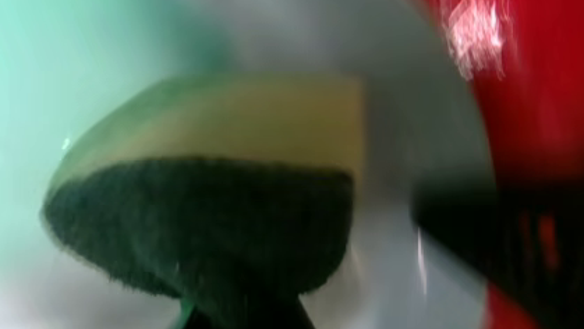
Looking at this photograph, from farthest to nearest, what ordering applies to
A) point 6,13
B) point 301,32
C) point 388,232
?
point 388,232 > point 301,32 > point 6,13

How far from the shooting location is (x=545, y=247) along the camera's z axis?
11.7 centimetres

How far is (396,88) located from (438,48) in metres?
0.017

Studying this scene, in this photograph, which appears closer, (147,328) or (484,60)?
(147,328)

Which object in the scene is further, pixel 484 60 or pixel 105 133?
pixel 484 60

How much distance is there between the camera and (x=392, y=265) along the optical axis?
12.5cm

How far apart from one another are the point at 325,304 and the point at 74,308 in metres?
0.062

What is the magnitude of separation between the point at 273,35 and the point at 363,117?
1.21 inches

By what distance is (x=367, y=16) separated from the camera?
0.110m

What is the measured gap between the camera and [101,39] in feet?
0.285

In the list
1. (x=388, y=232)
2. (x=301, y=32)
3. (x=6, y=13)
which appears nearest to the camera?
(x=6, y=13)

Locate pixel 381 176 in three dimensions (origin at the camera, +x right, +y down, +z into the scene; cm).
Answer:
(2.3, 0.3, 12.0)

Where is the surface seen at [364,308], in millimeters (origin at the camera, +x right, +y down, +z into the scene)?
(19, 38, 125)

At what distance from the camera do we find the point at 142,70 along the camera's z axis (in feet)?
0.299

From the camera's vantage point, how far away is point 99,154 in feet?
0.285

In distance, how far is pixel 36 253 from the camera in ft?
0.308

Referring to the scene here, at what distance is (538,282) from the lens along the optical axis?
11.9 centimetres

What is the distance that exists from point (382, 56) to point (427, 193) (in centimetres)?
3.7

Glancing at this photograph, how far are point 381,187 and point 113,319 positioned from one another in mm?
73

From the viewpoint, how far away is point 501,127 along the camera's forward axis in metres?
0.140

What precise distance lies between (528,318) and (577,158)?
7.0 cm

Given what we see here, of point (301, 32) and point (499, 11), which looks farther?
point (499, 11)

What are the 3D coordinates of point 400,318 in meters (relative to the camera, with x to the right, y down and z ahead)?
(0.029, 0.041, 0.127)
